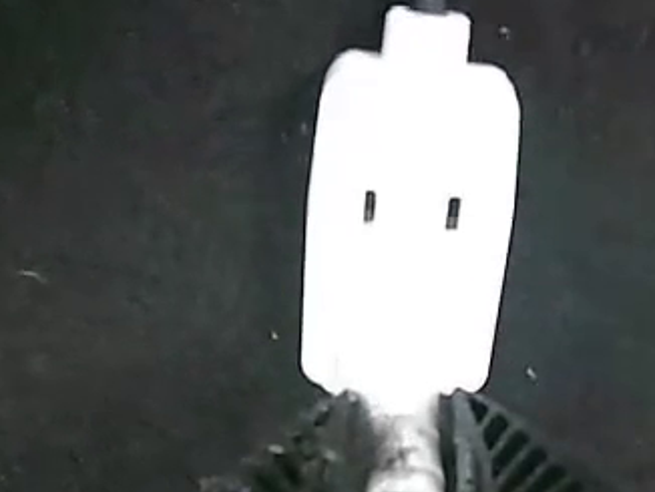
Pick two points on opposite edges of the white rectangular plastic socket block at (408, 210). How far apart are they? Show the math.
Real size ≈ 3.1 cm
Endpoints: (308, 201), (512, 221)
Apparent size = √((512 - 308)² + (221 - 201)²) = 205 px
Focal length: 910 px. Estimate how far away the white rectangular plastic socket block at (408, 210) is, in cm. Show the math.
Depth = focal length × real size / apparent size = 910 × 3.1 / 205 = 13.8 cm
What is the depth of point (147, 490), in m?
0.171
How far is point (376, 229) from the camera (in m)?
0.135
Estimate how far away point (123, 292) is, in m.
0.154
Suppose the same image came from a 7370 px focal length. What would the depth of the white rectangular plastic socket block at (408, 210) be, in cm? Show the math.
Depth = focal length × real size / apparent size = 7370 × 3.1 / 205 = 111.4 cm
